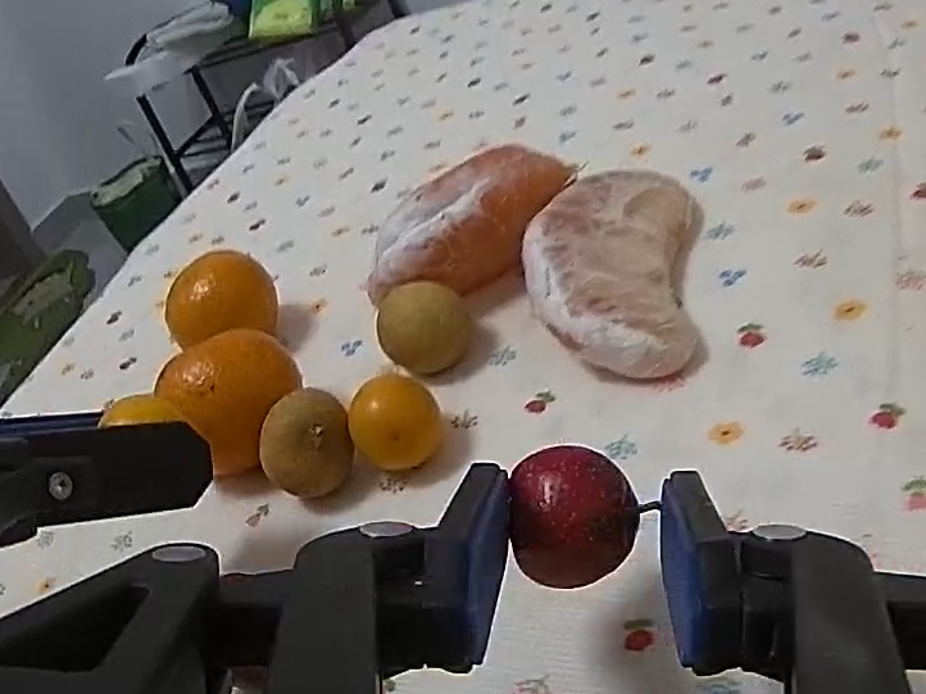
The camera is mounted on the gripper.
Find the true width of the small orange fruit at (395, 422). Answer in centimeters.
approximately 2.3 cm
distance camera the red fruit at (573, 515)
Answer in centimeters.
approximately 13.2 cm
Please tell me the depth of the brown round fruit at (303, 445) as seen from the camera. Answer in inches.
approximately 9.1 in
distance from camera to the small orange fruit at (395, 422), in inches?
approximately 9.1 in
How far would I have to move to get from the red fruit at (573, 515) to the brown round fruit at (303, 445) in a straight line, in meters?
approximately 0.121 m
